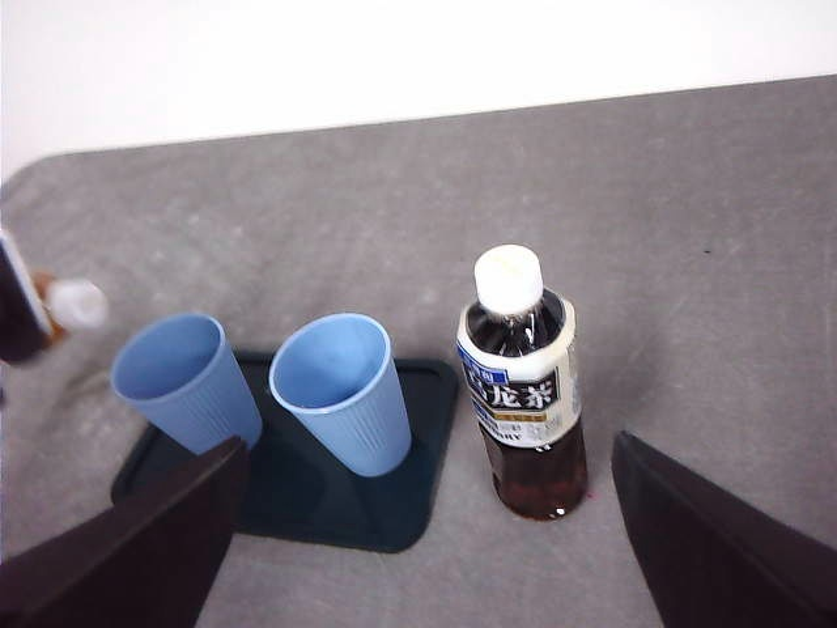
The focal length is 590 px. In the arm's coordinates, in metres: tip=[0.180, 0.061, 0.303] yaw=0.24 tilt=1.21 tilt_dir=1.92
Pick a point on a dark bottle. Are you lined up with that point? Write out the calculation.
Dark bottle: at (523, 385)
Going straight down, the gripper lands: below the image
Offset right in the image ≈ 0.013 m
Offset up in the image ≈ 0.116 m
Image right, in the arm's axes = (cos(yaw), sin(yaw)) = (cos(0.24), sin(0.24)) = (0.971, 0.238)
Image up, in the arm's axes = (-sin(yaw), cos(yaw)) = (-0.238, 0.971)
Move = offset right · image right + offset up · image up = 0.013 · (0.971, 0.238) + 0.116 · (-0.238, 0.971) = (-0.015, 0.116) m
Goal = tip + move = (0.180, 0.061) + (-0.015, 0.116) = (0.165, 0.177) m
Distance to move = √((-0.015)² + 0.116²) = 0.117 m
Lined up (within 0.02 m)? 0.117 ≥ 0.02, so no
